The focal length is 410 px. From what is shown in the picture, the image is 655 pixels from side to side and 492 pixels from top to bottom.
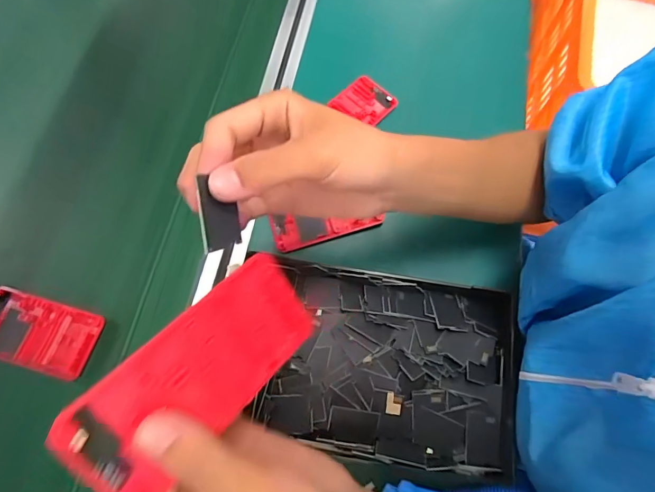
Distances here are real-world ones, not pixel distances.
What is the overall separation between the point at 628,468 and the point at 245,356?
8.73 inches

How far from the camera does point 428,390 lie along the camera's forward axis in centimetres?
36.8

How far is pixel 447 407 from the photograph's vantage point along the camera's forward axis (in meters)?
0.366

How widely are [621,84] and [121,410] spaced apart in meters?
0.374

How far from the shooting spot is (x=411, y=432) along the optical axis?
0.368 meters

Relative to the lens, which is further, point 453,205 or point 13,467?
point 13,467

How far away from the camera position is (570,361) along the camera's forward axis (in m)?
0.285

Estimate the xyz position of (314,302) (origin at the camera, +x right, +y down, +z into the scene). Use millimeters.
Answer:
(-12, 55, 408)

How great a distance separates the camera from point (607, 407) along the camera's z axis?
0.835ft

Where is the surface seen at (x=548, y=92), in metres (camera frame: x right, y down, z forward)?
(0.344, -0.239, 0.602)

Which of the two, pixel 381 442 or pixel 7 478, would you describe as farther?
pixel 7 478

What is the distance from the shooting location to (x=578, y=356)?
0.917ft

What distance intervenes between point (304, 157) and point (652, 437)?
23.8 centimetres

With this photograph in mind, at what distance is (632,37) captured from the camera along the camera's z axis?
3.071 feet

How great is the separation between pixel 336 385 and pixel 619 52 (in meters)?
1.109

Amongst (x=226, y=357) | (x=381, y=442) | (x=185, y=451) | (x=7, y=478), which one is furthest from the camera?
(x=7, y=478)

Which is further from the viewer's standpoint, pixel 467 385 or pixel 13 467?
pixel 13 467

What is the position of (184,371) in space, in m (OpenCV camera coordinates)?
(-0.069, 0.060, 0.206)

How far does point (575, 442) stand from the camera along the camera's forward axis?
10.65 inches

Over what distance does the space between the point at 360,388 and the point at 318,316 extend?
0.077 meters

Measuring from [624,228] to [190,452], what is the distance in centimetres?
27.3

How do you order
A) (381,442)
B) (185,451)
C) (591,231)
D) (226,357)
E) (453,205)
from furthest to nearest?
(381,442), (453,205), (591,231), (226,357), (185,451)

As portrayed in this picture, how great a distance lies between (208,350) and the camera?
0.217m
